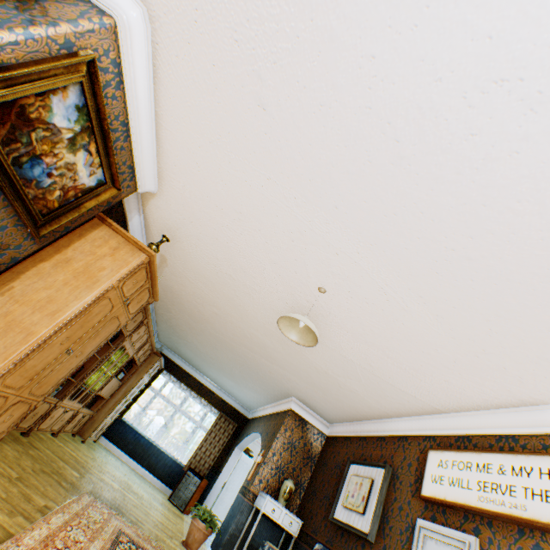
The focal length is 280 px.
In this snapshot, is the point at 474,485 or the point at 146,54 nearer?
the point at 146,54

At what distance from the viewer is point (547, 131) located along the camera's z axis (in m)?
1.47

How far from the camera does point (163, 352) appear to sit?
990 cm

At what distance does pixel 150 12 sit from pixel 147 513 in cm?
733

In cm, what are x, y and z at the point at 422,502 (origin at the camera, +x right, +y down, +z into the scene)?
(178, 275, 333)

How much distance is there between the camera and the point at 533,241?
1.84 meters

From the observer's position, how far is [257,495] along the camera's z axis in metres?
5.45

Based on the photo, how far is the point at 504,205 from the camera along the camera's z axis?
1794 millimetres

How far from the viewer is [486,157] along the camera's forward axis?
168cm

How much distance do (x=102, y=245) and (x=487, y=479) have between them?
196 inches

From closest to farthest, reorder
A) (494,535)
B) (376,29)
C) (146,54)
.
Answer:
(376,29)
(146,54)
(494,535)

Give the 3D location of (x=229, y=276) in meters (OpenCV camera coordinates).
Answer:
(-0.70, 0.02, 4.24)

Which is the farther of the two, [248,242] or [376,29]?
[248,242]

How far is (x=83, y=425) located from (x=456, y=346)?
818 cm

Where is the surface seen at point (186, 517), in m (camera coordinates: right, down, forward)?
(-2.31, 6.36, 7.21)

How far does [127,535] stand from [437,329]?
15.3 feet

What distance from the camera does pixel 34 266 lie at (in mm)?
3078

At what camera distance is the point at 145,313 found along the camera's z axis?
18.2 ft

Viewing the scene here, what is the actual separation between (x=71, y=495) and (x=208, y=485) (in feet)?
20.1

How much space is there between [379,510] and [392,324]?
2.74 metres

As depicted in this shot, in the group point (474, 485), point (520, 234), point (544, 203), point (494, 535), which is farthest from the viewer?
point (474, 485)

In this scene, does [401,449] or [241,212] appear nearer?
[241,212]

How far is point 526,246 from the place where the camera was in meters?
1.88
